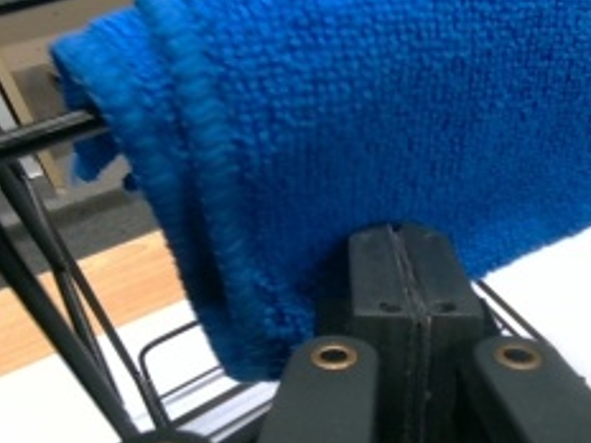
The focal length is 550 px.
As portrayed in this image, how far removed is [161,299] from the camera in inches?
16.44

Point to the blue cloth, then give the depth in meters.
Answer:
(459, 110), 0.118 meters

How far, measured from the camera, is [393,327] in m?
0.076

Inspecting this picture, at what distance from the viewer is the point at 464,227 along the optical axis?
0.442 ft

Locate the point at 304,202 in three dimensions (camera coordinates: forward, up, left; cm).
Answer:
(11.6, 0.4, -0.2)

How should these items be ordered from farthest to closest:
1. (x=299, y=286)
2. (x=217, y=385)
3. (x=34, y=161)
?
(x=34, y=161), (x=217, y=385), (x=299, y=286)

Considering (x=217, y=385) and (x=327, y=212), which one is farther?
(x=217, y=385)

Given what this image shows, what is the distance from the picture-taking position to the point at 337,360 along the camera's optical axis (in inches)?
2.68

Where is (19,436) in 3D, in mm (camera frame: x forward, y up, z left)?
(330, -126, 160)

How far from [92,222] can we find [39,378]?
1074 millimetres

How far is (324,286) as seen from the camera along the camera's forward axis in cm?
11.9

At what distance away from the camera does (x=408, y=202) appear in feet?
0.398

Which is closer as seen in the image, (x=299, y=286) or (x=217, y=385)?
(x=299, y=286)

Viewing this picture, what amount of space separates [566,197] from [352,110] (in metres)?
0.069

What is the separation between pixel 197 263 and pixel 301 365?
0.055m

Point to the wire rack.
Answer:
(6, 204)

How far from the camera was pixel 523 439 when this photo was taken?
53 mm

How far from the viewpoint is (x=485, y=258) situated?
5.54 inches
